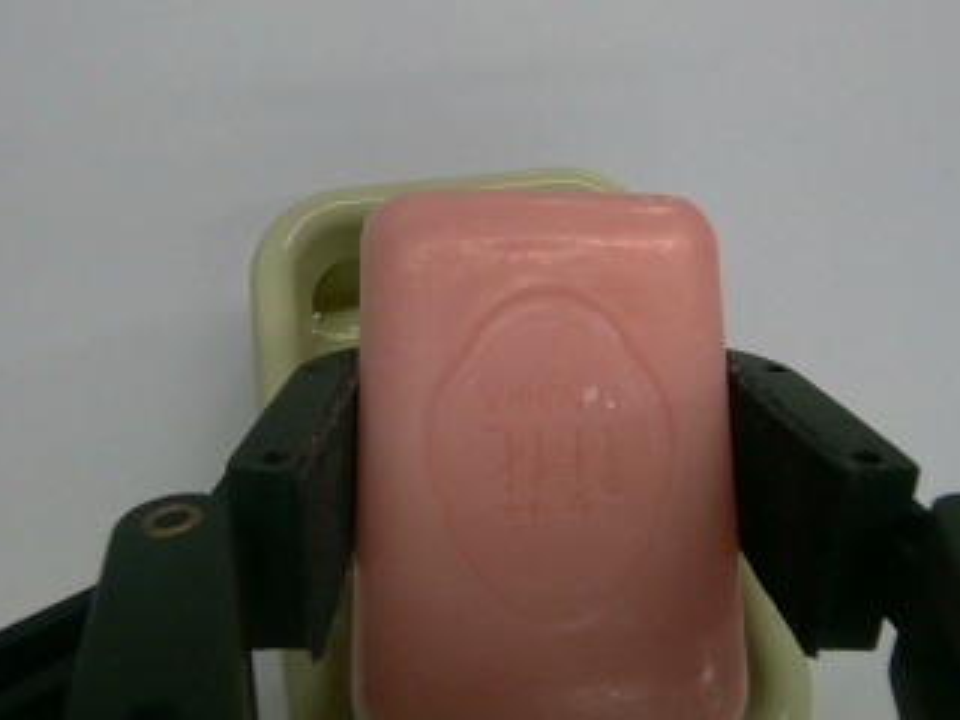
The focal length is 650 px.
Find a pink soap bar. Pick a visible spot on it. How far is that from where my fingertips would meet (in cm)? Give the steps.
Where the fingertips would meet: at (523, 403), depth ≈ 11.4 cm
Pink soap bar: at (550, 607), depth ≈ 7.8 cm
Forward = object depth - fingertip depth = 7.8 - 11.4 = -3.6 cm
Right of the fingertips ≈ 0.0 cm
Down from the fingertips ≈ 2.2 cm
Distance = √(forward² + right² + down²) = √((-3.6)² + 0.0² + 2.2²) = 4.2 cm
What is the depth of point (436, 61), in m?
0.19
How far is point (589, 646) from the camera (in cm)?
7.7
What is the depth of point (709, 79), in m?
0.20
